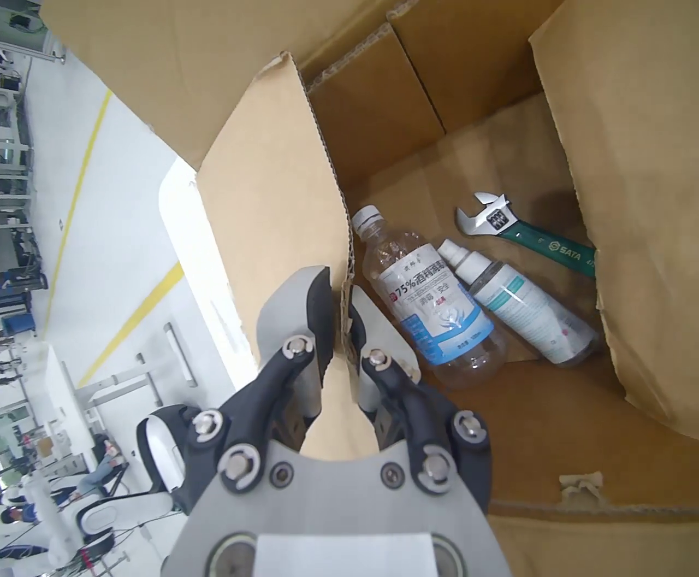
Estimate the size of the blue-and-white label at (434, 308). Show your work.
Actual span ≈ 9.2 cm
Edges: (397, 261), (467, 350)
Apparent span = √((467 − 397)² + (350 − 261)²) = 113 px
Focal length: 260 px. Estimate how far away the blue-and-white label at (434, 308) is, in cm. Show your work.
Distance = focal length × actual span ÷ apparent span = 260 × 9.2 ÷ 113 = 21.2 cm
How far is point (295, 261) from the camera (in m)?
0.150
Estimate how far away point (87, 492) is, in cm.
243.7
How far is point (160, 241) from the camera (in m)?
1.709
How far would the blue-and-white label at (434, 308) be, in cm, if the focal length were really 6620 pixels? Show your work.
Distance = focal length × actual span ÷ apparent span = 6620 × 9.2 ÷ 113 = 539.0 cm
